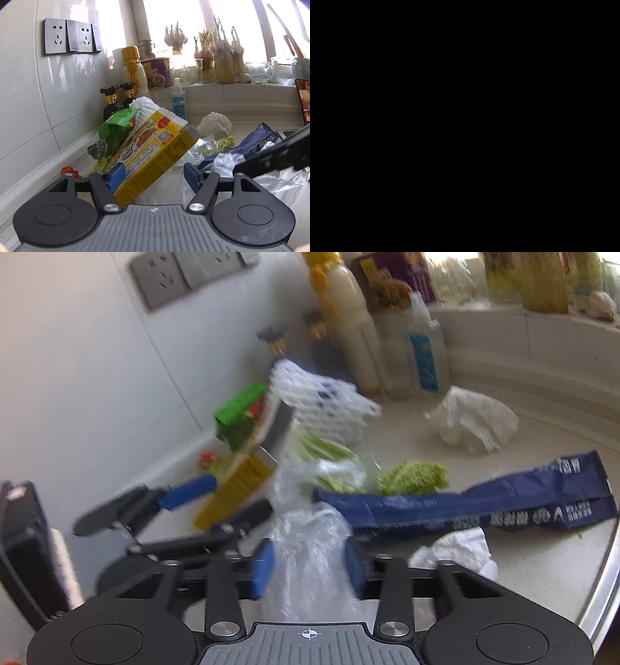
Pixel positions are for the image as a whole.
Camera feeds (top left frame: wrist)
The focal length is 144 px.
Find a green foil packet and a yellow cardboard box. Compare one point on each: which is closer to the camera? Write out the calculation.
Green foil packet: pixel (116, 128), depth ≈ 18.9 cm
Yellow cardboard box: pixel (153, 147), depth ≈ 15.7 cm
Comparison: 15.7 < 18.9
Answer: yellow cardboard box
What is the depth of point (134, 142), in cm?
18.9
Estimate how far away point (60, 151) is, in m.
0.239
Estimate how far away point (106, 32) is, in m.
0.343
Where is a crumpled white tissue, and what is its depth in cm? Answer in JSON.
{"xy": [215, 124], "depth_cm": 29.8}
